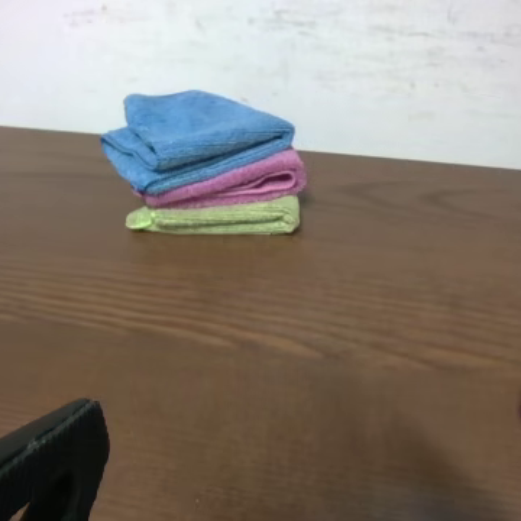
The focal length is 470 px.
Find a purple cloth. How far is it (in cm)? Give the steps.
Position in the image: (268, 180)
Endpoints: (173, 207), (304, 168)
Size in pixels = sqrt((304 - 173)^2 + (207 - 168)^2) = 137 px
True size: about 12.5 cm
Depth = focal length * true size / size in pixels = 470 * 12.5 / 137 = 42.9 cm
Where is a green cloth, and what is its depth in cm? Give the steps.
Position in the image: (268, 217)
Endpoints: (129, 227), (298, 213)
Size in pixels = sqrt((298 - 129)^2 + (227 - 213)^2) = 170 px
True size: about 15.4 cm
Depth = focal length * true size / size in pixels = 470 * 15.4 / 170 = 42.6 cm
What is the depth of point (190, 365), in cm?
30.7
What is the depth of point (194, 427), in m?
0.270
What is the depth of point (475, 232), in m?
0.461
